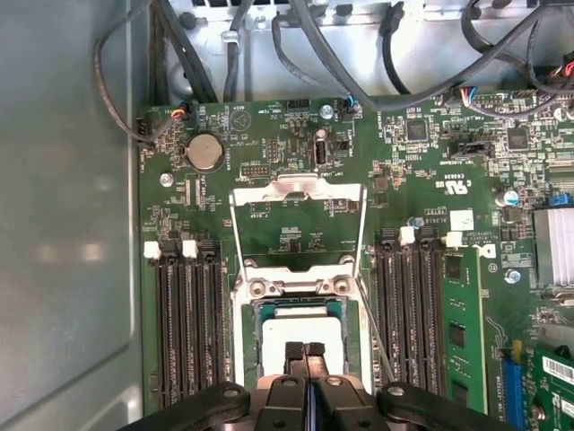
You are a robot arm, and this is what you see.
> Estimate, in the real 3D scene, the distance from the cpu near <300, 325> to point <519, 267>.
128 millimetres
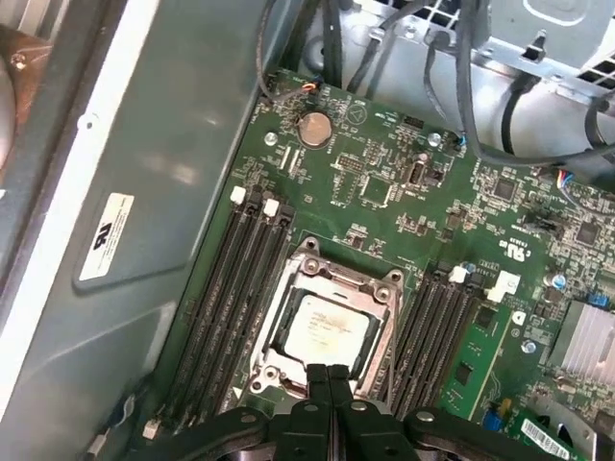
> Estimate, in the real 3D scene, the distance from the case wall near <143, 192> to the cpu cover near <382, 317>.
152 millimetres
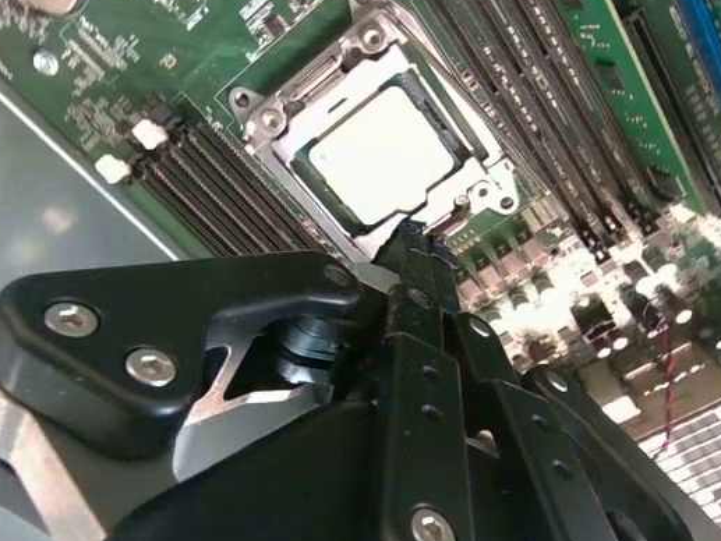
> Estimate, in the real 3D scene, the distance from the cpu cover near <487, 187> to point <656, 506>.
143 millimetres
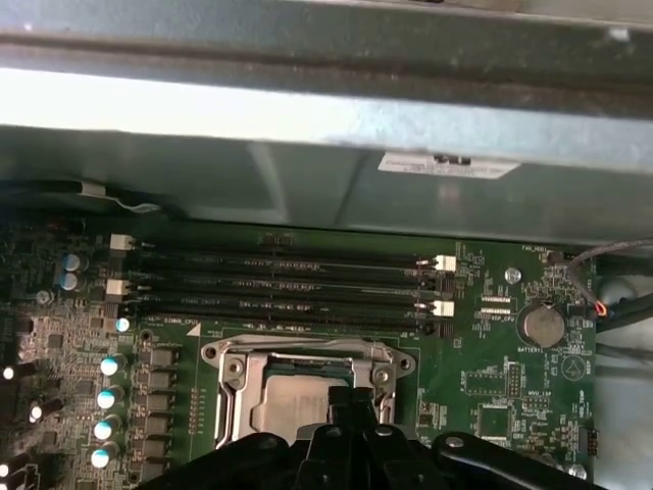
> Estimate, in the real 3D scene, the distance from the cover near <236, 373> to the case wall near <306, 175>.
114 millimetres
